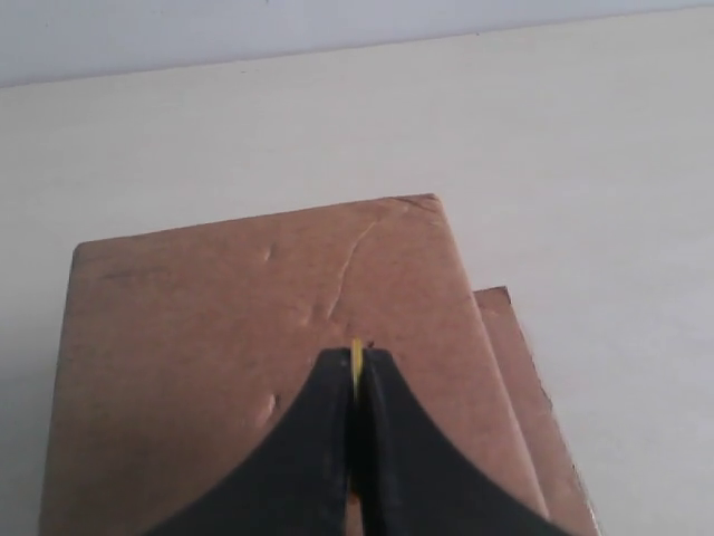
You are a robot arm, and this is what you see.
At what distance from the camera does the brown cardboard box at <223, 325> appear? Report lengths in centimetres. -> 18.1 centimetres
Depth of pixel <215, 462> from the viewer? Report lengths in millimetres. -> 157 millimetres
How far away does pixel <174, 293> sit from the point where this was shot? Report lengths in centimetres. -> 18.7 centimetres
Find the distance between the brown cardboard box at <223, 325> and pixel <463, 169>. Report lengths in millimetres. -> 223 millimetres
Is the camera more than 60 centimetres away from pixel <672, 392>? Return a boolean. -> False
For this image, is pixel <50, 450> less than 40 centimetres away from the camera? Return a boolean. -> True
